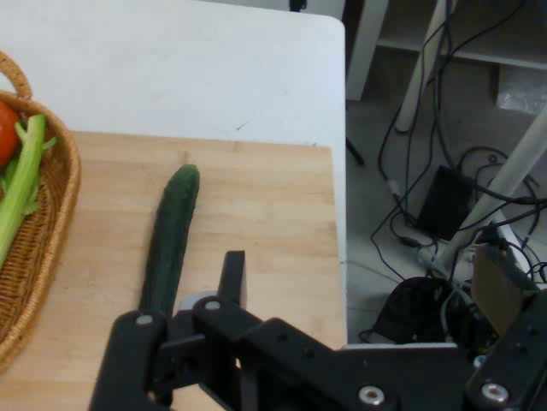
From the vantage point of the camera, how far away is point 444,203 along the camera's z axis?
1396mm

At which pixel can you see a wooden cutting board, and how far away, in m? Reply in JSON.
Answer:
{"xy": [265, 223], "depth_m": 0.613}

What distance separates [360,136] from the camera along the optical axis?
1.597 meters

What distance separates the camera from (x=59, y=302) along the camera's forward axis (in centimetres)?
53.5

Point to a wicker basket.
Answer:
(47,247)

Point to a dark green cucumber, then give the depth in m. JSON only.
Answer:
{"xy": [172, 241], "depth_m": 0.550}

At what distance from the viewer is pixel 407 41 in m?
1.551

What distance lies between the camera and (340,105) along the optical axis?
2.501 feet

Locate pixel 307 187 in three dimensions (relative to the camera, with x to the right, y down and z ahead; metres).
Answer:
(0.042, -0.021, 0.648)

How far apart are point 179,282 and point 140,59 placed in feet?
1.274

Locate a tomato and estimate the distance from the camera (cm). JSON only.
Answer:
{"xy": [8, 132], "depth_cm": 55.8}

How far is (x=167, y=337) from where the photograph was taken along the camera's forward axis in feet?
0.432

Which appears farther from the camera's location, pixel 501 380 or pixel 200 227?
pixel 200 227

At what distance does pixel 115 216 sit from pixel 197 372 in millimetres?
493

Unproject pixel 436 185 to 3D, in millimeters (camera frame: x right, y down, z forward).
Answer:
(447, -54, 1431)

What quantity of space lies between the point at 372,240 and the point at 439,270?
0.213 m

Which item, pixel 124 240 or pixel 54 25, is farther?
pixel 54 25

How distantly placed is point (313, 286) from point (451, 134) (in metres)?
1.187

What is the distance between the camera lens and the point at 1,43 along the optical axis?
2.514ft

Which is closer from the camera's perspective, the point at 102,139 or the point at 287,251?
the point at 287,251

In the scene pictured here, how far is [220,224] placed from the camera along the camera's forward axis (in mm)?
606
